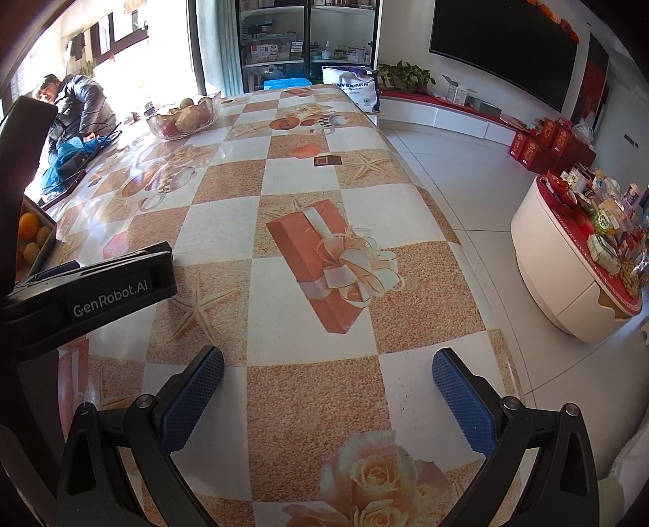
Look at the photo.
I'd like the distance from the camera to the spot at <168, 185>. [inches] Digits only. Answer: 8
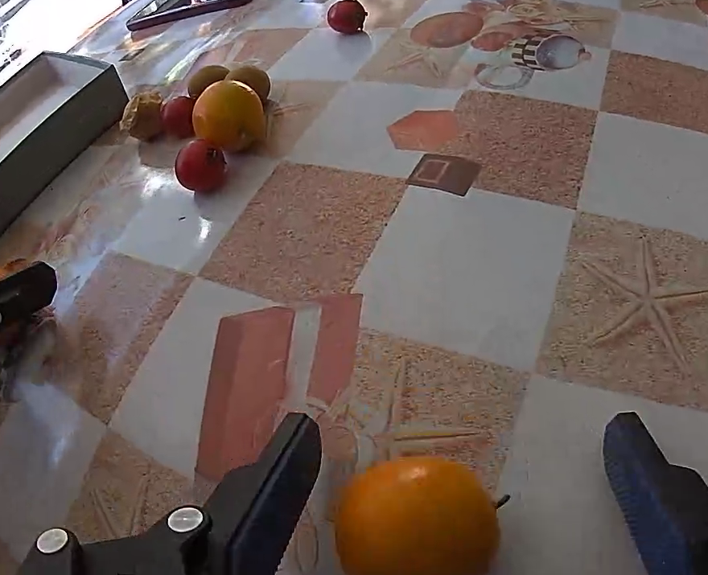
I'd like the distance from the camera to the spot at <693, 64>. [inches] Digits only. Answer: 8
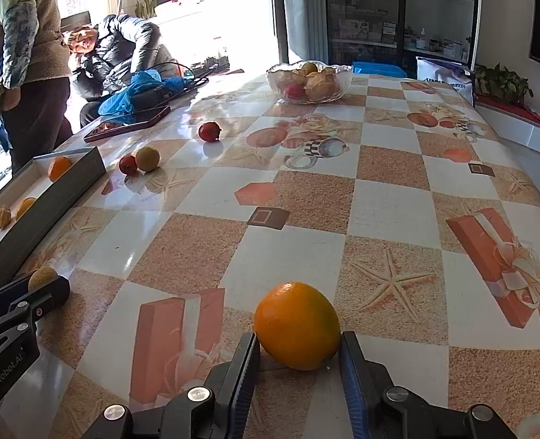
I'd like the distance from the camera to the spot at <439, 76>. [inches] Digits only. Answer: 49
